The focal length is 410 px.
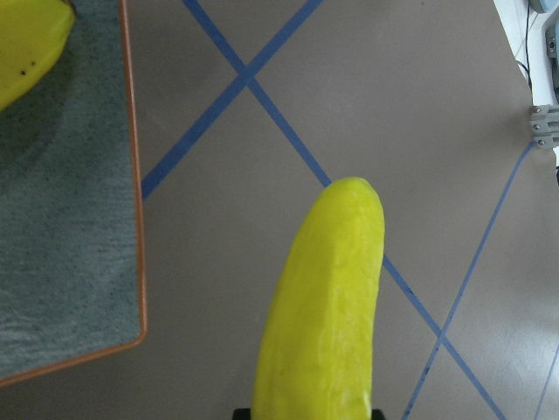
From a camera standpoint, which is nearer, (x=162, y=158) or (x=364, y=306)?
(x=364, y=306)

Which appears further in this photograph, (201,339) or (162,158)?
(201,339)

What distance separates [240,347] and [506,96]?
21.17 inches

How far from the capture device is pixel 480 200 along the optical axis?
57.8cm

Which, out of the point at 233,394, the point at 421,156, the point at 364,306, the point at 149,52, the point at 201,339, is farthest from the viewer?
the point at 421,156

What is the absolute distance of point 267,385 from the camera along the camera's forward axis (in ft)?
0.462

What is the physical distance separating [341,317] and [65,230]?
154mm

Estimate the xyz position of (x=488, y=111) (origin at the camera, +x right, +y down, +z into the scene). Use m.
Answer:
(0.297, -0.142, 0.576)

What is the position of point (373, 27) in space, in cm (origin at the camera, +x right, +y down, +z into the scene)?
(9.7, -19.1, 42.0)

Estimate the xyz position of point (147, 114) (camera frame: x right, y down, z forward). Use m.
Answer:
(-0.093, -0.069, 0.285)

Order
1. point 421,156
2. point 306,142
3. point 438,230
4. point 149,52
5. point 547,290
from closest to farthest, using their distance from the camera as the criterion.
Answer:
point 149,52, point 306,142, point 421,156, point 438,230, point 547,290

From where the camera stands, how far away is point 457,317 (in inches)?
21.91

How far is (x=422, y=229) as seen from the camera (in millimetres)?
494

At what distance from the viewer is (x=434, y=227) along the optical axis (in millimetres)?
510

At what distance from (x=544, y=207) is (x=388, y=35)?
0.485 metres

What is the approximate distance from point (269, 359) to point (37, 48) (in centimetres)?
17.8

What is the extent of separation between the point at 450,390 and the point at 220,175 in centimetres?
45.8

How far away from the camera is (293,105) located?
1.194 ft

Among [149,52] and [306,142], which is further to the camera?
[306,142]

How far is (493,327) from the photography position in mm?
623

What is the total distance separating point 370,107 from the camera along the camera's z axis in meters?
0.425

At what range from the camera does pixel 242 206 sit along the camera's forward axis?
1.107 ft

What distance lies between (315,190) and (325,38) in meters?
0.143
